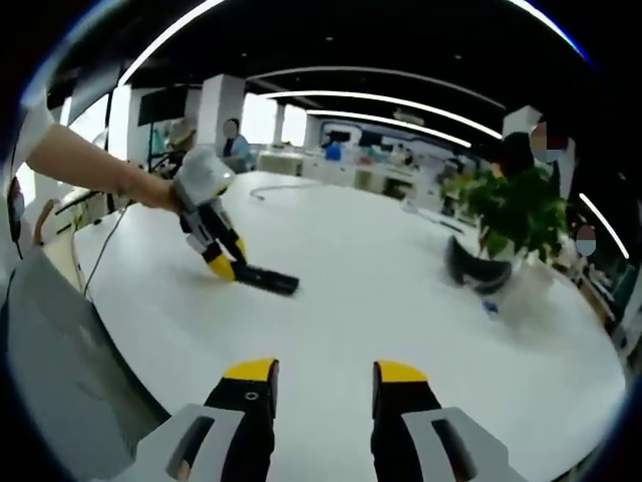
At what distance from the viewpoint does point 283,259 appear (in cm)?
39.8

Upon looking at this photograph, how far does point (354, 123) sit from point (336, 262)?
585.8 centimetres

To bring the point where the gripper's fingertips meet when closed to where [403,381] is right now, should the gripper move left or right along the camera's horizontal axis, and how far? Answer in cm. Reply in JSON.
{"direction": "right", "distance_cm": 2.7}

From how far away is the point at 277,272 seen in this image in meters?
0.330

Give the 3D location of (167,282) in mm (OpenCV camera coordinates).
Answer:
(-257, 40, 283)

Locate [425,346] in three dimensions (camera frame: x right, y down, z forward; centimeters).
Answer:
(14.4, 12.2, 25.2)

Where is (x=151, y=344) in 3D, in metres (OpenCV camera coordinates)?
(-0.210, 0.106, 0.184)

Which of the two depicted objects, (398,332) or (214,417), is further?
(398,332)

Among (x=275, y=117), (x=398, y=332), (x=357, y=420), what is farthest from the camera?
(x=275, y=117)

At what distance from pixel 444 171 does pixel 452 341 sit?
10.524 ft

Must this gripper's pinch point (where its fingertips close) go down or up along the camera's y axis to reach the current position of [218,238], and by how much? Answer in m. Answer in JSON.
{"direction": "up", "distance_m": 0.089}

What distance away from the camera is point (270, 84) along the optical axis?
3.678 metres

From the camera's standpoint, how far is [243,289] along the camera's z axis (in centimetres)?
30.7

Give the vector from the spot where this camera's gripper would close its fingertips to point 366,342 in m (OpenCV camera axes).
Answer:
(0.046, 0.052, 0.126)

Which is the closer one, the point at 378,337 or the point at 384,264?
the point at 378,337

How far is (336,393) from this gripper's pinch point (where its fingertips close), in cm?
10.4

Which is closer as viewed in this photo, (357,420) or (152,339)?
(357,420)

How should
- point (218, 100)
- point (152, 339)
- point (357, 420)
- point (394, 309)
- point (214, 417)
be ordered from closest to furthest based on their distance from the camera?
point (214, 417)
point (357, 420)
point (152, 339)
point (394, 309)
point (218, 100)

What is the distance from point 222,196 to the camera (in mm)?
717

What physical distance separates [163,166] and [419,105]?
4986mm

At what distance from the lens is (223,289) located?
0.978 ft

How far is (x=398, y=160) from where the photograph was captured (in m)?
4.823

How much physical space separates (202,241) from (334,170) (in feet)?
8.800

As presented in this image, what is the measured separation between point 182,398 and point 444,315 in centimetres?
39.1

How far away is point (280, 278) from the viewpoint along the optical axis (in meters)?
0.320

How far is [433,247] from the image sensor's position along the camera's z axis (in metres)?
0.562

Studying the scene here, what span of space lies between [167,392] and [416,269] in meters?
0.485
